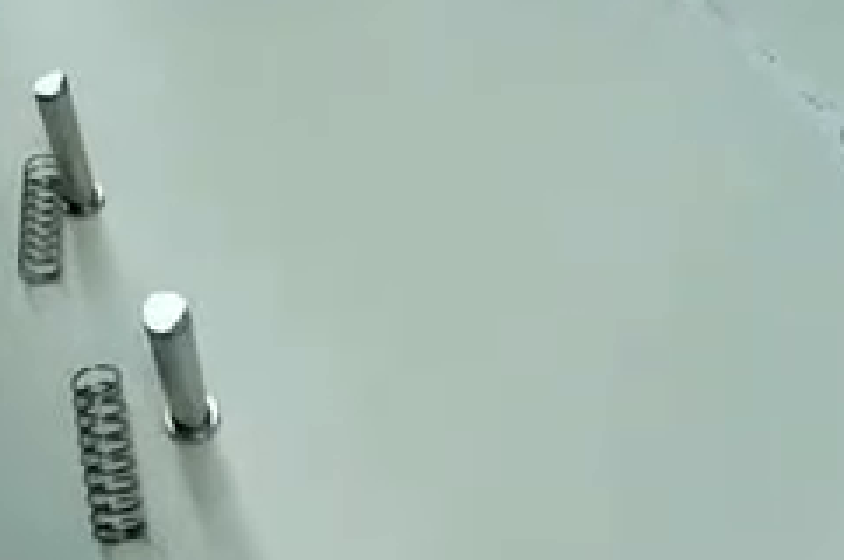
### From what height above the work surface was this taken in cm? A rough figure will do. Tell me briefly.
It's 20 cm up.

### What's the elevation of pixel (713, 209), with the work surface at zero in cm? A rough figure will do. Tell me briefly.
Its height is 0 cm.

